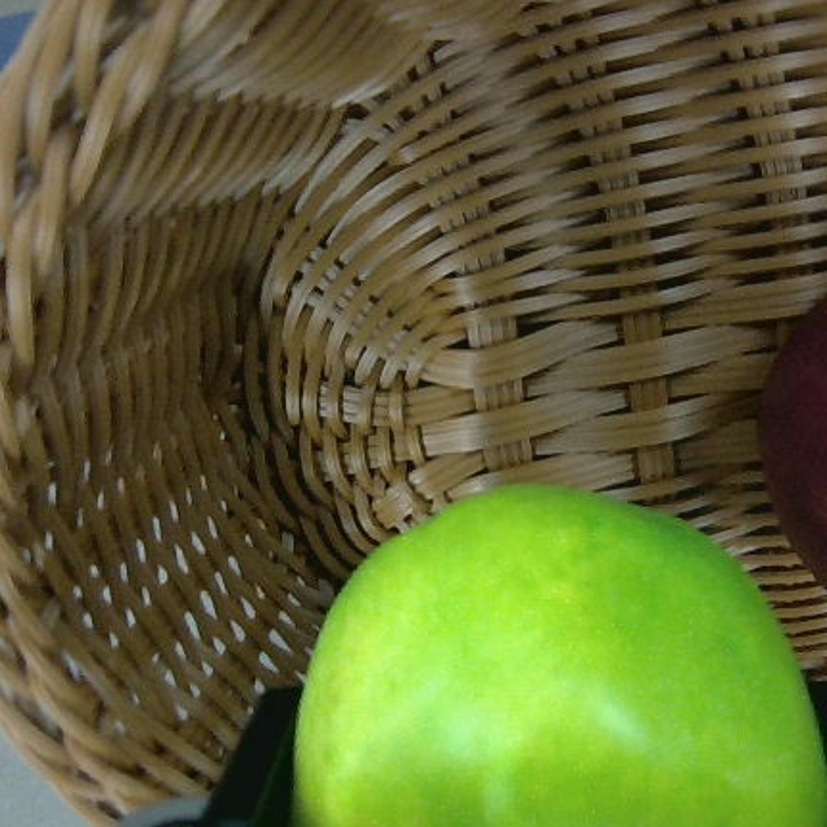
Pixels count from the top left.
From fingertips to the apple at (547, 672), what's the distance?
approximately 6.3 centimetres

